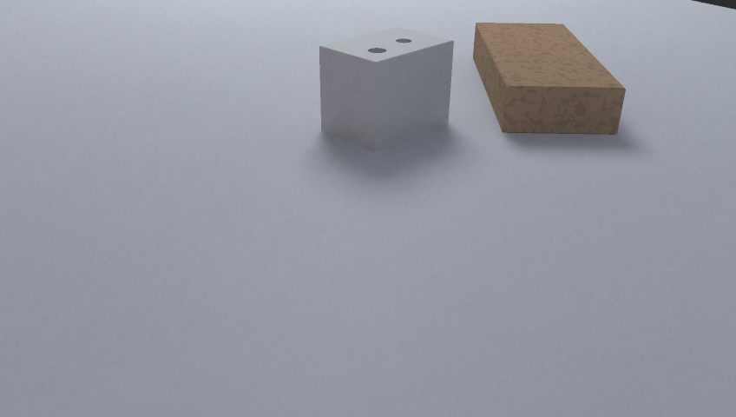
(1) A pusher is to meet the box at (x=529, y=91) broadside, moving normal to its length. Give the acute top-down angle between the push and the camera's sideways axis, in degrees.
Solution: Approx. 1°
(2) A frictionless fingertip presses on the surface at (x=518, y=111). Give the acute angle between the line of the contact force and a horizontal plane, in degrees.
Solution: Approx. 0°
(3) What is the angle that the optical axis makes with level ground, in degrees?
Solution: Approx. 28°
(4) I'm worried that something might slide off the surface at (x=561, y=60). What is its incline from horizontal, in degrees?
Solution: Approx. 0°
